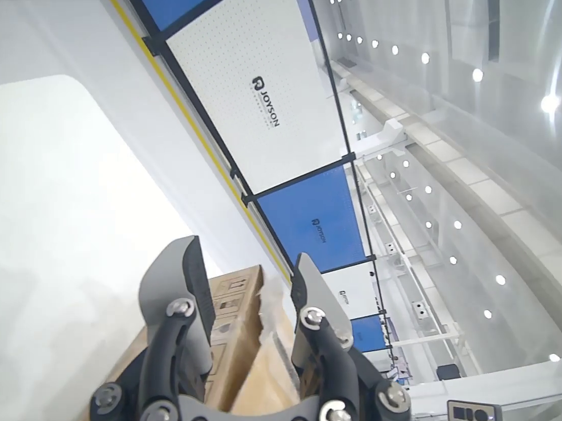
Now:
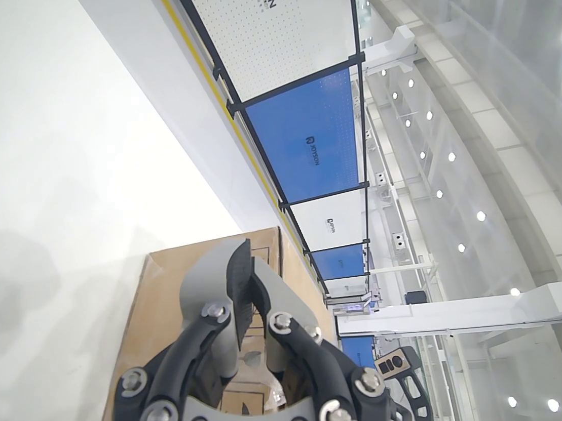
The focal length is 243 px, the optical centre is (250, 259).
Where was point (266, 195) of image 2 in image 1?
[279, 270]
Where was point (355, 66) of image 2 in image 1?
[348, 162]
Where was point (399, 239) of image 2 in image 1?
[420, 308]
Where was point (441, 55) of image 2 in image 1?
[429, 139]
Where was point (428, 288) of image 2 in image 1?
[460, 360]
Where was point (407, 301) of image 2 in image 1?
[439, 376]
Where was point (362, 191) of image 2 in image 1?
[370, 263]
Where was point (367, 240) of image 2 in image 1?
[383, 311]
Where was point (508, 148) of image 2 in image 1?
[510, 213]
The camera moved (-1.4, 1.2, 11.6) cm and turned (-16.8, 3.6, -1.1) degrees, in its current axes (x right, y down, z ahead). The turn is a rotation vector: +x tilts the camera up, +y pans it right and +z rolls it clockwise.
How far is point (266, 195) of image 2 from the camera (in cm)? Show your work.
In image 1: (279, 270)
Lens distortion: small
With the camera's turn undone = (279, 270) rotated by (16.8, -3.6, 1.1) degrees = (265, 198)
Parallax in y = 198 - 195 = 3 px, too small to triangulate
Estimated depth ≈ 291.8 cm
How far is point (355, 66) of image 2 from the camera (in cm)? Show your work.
In image 1: (348, 162)
Lens distortion: too large to triangulate
Estimated depth ≈ 187.8 cm
